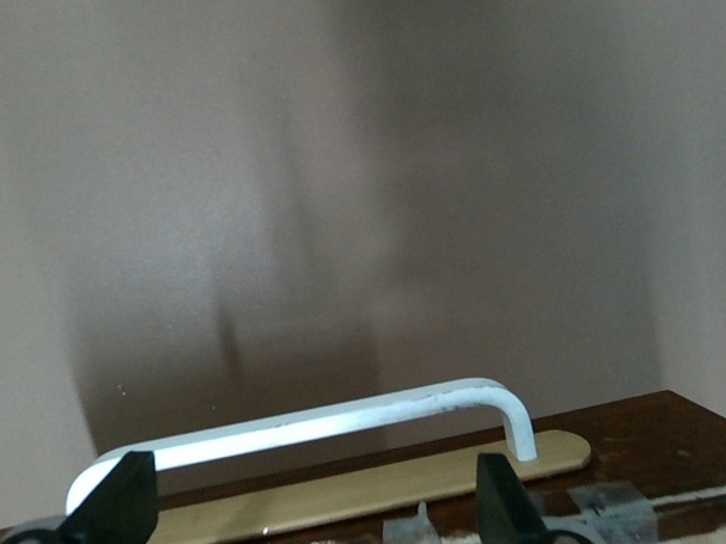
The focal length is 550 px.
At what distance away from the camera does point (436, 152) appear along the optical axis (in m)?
0.317

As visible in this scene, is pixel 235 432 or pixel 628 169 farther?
pixel 628 169

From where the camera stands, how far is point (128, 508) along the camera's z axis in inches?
5.26

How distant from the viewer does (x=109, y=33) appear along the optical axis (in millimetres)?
291

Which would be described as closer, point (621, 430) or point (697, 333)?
point (621, 430)

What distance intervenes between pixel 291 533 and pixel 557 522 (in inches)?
3.31

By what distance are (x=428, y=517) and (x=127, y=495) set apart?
9.3cm

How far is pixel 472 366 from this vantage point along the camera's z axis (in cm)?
34.0

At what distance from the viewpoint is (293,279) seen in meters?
0.323

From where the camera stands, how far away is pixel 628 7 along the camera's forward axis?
31.2cm

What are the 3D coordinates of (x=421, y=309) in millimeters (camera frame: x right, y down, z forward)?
(35, 23, 332)

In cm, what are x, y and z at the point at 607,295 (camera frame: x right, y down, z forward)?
(15.1, 1.5, 34.0)

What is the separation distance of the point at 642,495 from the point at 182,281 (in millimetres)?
250

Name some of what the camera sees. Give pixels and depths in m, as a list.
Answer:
- handle (320, 422): 0.193 m

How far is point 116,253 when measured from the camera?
1.022ft

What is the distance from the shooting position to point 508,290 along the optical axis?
334mm

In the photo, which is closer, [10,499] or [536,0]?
[536,0]

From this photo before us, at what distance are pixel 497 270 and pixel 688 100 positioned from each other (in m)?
0.152
